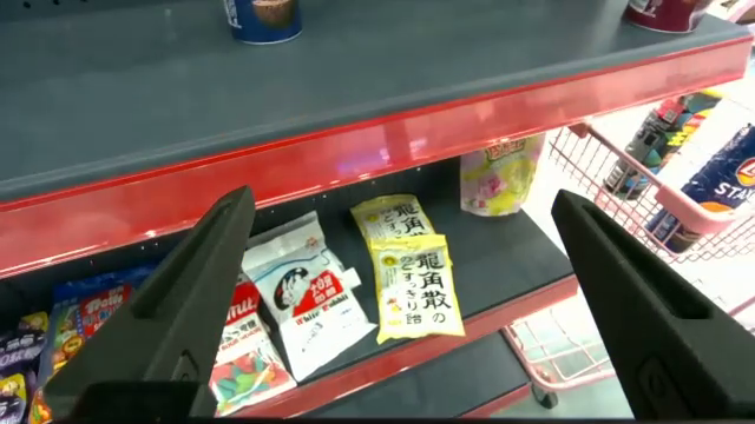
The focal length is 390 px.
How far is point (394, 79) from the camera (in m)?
0.289
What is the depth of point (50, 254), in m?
0.225
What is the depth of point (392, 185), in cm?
76.7
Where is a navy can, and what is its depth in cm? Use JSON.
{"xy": [263, 19], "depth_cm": 33.2}
